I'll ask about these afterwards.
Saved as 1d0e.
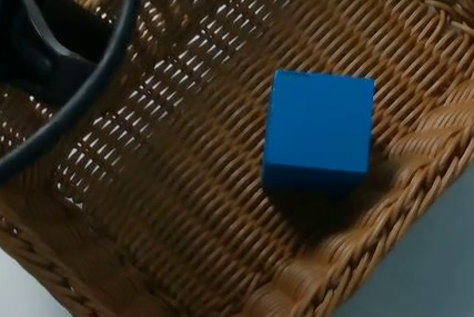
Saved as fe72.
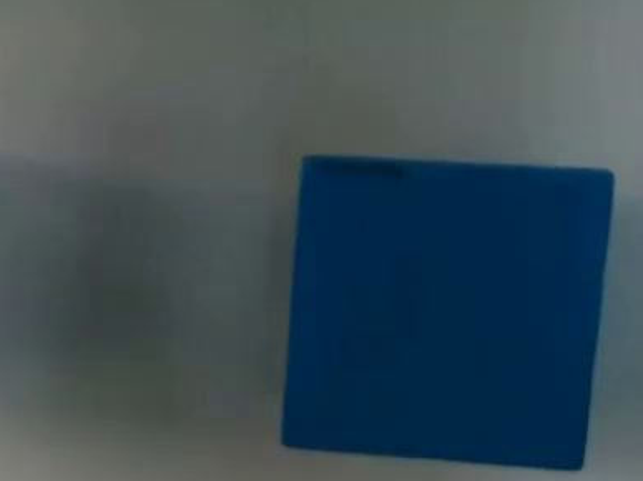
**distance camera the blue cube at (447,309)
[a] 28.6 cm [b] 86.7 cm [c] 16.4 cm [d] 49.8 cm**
c

